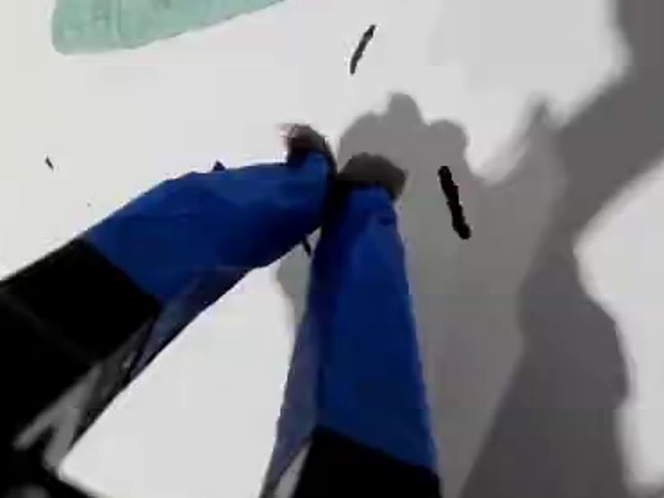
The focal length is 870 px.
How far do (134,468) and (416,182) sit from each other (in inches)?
4.63

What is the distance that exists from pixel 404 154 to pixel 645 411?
7.5cm

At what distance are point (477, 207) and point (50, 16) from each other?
0.428 feet

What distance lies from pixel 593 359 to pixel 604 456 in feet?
0.069

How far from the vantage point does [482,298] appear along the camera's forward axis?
0.646 feet

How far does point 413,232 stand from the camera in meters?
0.202

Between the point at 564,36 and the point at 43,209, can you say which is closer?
the point at 564,36

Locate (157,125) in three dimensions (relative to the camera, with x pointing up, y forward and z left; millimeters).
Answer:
(33, 230, 46)

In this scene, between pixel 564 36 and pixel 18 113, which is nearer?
pixel 564 36

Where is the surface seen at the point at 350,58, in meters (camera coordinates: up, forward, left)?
(0.045, 0.203, -0.004)

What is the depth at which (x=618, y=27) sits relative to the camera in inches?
6.94

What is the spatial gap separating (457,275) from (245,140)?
64mm

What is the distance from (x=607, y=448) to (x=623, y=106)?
0.072 meters

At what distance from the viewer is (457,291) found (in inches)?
7.85

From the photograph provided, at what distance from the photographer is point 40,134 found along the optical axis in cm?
24.7

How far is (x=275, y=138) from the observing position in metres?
0.214

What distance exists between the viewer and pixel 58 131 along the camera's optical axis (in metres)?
0.245

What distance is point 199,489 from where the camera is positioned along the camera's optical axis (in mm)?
239

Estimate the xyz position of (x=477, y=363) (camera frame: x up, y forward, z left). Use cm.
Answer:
(-2.6, 20.0, -3.3)

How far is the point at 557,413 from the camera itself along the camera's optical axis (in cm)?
19.3
